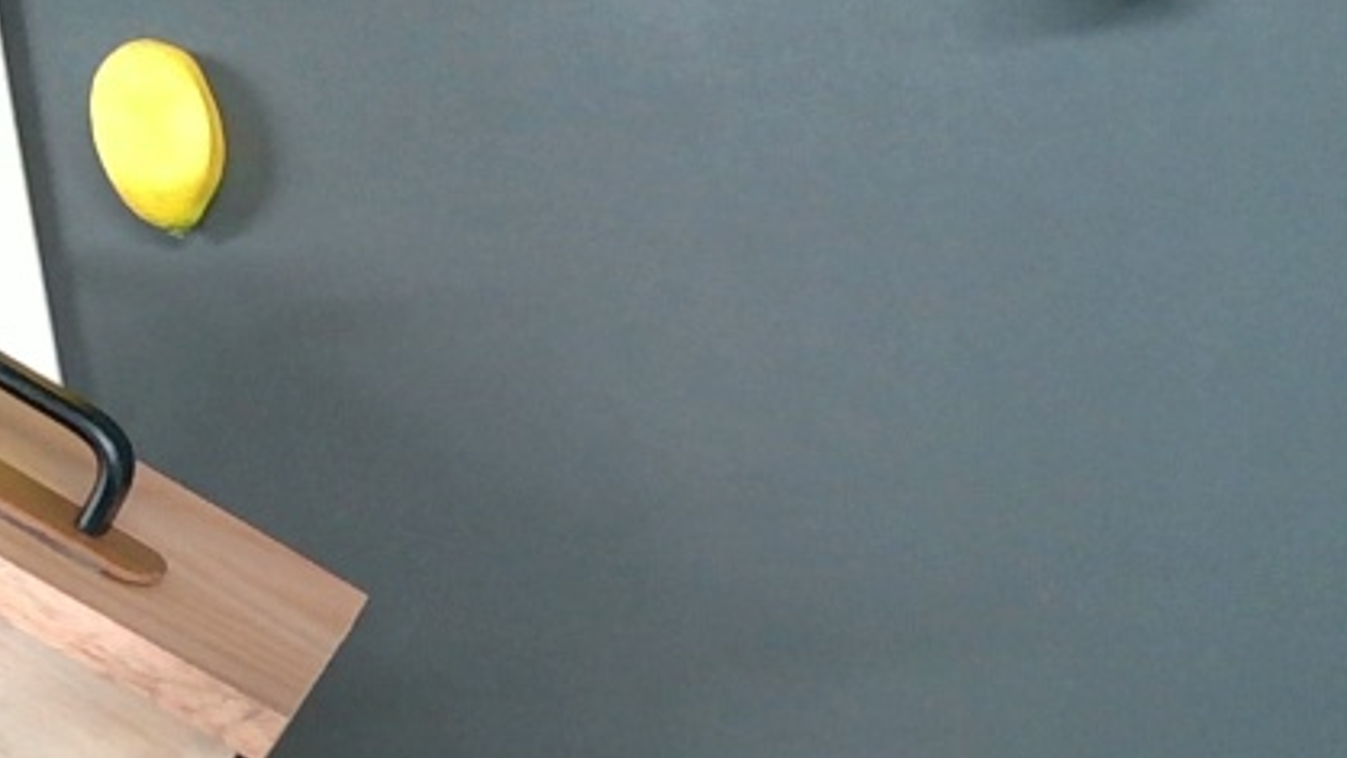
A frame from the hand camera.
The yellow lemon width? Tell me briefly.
About 0.055 m across.
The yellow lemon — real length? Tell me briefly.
Roughly 0.086 m at its longest.
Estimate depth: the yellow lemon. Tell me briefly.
I'd say 0.552 m.
